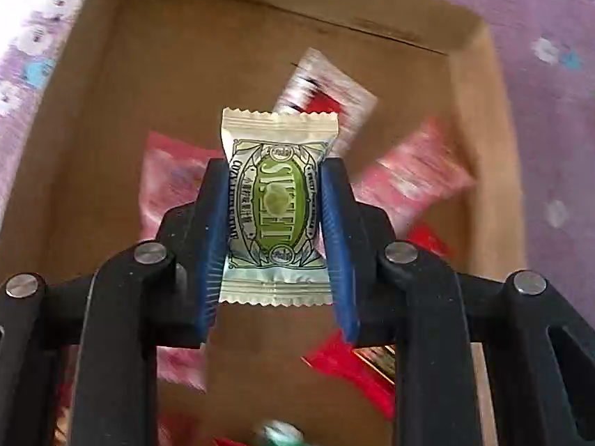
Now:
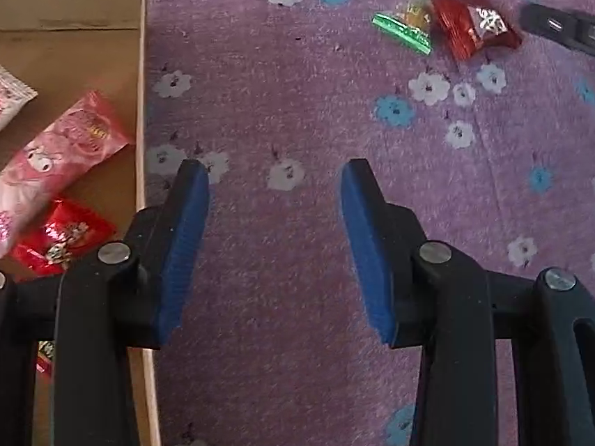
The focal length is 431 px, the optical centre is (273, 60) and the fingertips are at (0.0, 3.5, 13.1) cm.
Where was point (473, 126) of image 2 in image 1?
out of view
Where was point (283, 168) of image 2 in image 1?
[555, 207]
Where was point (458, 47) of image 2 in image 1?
out of view
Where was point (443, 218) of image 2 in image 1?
out of view
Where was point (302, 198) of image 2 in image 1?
[565, 234]
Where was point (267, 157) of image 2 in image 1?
[546, 197]
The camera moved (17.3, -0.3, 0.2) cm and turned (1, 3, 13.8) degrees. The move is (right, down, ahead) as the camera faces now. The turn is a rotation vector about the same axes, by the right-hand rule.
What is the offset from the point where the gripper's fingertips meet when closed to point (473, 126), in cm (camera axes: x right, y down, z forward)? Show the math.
Match in image 1: out of view, so can't triangulate
Depth ≈ 23.9 cm
Right of the camera ≈ 12.1 cm
Down from the camera ≈ 4.0 cm
Offset = (right, down, depth) - fingertips = (12.1, 4.0, 23.9) - (0.0, 3.5, 13.1) = (12.1, 0.5, 10.8) cm
Would closing now pinch that exact spot? no
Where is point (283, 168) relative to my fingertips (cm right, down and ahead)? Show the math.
Match in image 1: (555, 207)
Lens distortion: too large to triangulate
Depth ≈ 21.6 cm
Right of the camera = (x - centre x) × depth / focal length = (283 - 273) × 21.6 / 431 = 0.5 cm
Down from the camera = (y - centre y) × depth / focal length = (168 - 60) × 21.6 / 431 = 5.4 cm
Offset = (right, down, depth) - fingertips = (0.5, 5.4, 21.6) - (0.0, 3.5, 13.1) = (0.5, 1.9, 8.5) cm
Would closing now pinch that exact spot? no
